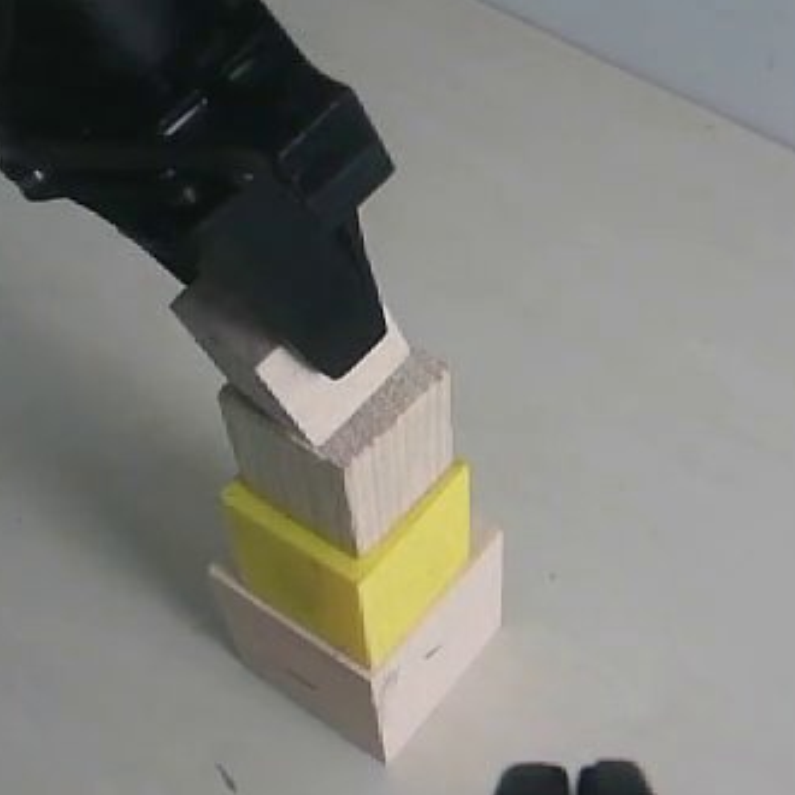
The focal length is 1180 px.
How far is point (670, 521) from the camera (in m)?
0.564
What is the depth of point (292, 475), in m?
0.359
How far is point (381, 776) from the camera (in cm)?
48.8
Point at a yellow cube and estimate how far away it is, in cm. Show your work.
Position in the image: (360, 603)
Edges: (243, 578), (466, 561)
Size in the image = sqrt((466 - 243)**2 + (578 - 561)**2) = 224 px
Real size ~ 8.0 cm
Distance = focal length * real size / size in the image = 1180 * 8.0 / 224 = 42.1 cm
